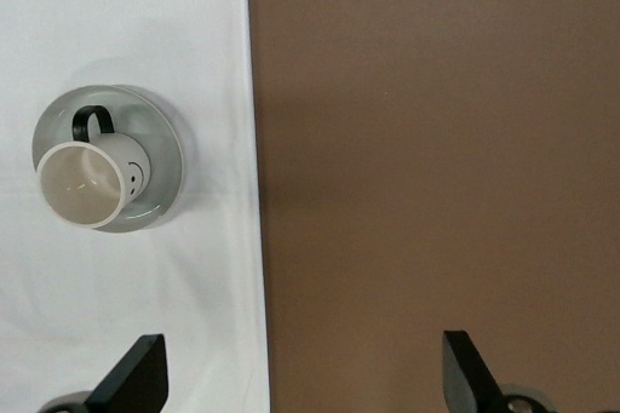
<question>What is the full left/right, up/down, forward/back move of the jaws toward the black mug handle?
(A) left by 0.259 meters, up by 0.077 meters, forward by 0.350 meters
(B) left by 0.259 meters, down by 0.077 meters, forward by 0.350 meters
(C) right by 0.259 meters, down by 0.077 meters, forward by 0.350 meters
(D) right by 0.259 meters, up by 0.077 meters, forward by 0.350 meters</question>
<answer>(A) left by 0.259 meters, up by 0.077 meters, forward by 0.350 meters</answer>
